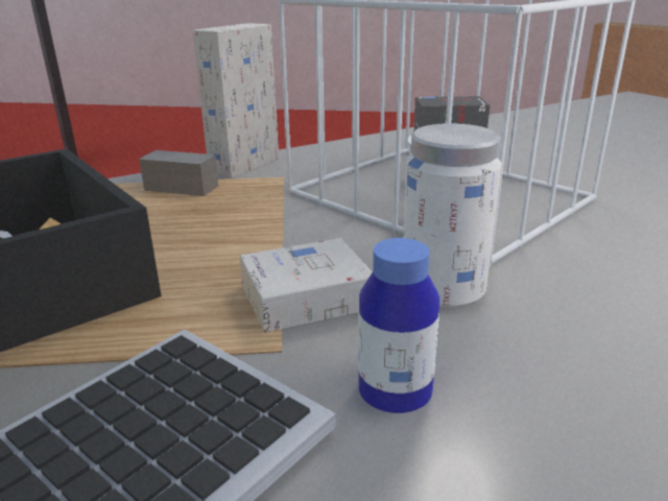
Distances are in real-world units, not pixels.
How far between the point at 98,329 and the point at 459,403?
0.834 feet

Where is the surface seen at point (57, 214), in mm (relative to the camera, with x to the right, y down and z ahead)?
(-272, -35, 563)

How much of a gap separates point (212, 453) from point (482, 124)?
468 millimetres

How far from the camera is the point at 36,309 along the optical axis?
0.39 metres

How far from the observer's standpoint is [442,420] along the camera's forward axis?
32.4 centimetres

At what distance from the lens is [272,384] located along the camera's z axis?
0.33m

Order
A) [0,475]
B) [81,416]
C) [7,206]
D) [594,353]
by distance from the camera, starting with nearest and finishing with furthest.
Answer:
[0,475]
[81,416]
[594,353]
[7,206]

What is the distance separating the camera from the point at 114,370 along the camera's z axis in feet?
1.13

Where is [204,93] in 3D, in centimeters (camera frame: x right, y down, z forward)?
(-15.3, -18.5, 67.4)

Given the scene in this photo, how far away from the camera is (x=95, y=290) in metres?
0.41

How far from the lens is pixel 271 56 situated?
0.71 meters

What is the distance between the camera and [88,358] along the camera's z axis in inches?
14.85

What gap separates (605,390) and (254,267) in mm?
249

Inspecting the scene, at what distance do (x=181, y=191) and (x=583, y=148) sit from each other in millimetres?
428

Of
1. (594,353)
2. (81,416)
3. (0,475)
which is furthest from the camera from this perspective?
(594,353)

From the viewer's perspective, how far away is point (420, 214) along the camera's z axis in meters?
0.40

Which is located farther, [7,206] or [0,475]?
[7,206]

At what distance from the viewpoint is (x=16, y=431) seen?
294 mm

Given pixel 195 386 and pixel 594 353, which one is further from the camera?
pixel 594 353

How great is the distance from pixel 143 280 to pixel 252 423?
0.18 metres

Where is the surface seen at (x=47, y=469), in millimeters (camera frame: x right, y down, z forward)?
(-136, 104, 272)

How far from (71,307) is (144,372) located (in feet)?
0.33
